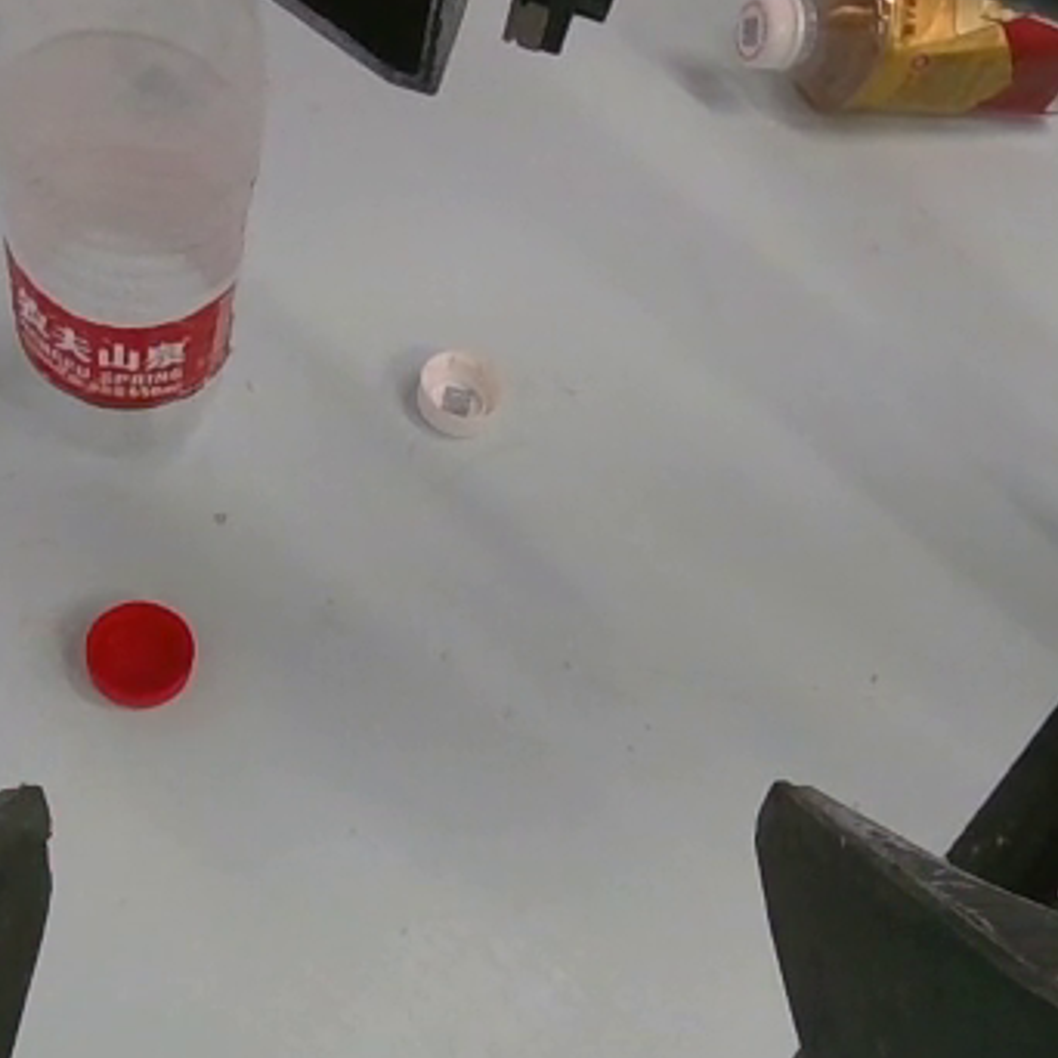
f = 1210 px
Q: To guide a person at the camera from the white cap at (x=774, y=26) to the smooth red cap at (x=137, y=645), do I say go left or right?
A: Left.
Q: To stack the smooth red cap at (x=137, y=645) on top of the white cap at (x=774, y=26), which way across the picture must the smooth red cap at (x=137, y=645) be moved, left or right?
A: Right.
